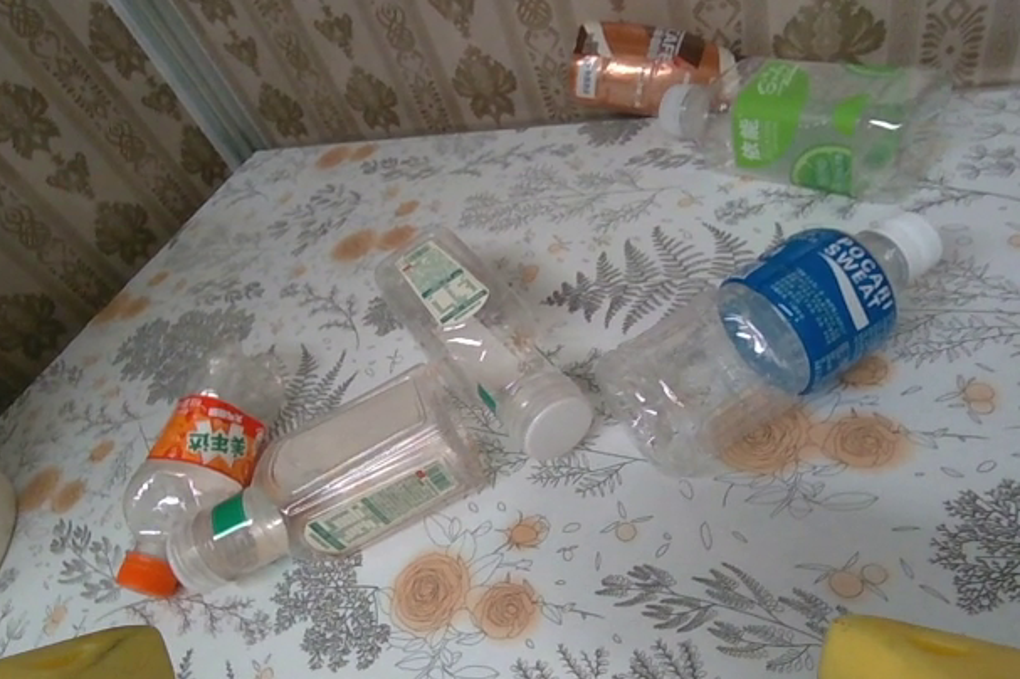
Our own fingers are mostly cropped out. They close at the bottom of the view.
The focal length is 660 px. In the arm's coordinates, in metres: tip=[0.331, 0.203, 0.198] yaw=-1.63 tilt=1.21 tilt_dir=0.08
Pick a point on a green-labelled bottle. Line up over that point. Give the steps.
Green-labelled bottle: pixel (817, 126)
Where the gripper would land: below the image
Offset right in the image ≈ 0.147 m
Offset up in the image ≈ 0.306 m
Image right, in the arm's axes = (cos(yaw), sin(yaw)) = (cos(-1.63), sin(-1.63)) = (-0.059, -0.998)
Image up, in the arm's axes = (-sin(yaw), cos(yaw)) = (0.998, -0.059)
Move = offset right * image right + offset up * image up = 0.147 * (-0.059, -0.998) + 0.306 * (0.998, -0.059) = (0.297, -0.165) m
Goal = tip + move = (0.331, 0.203) + (0.297, -0.165) = (0.628, 0.038) m
Distance to move = sqrt(0.297^2 + (-0.165)^2) = 0.340 m
Lined up before moving (within 0.02 m)? 0.340 >= 0.02, so no
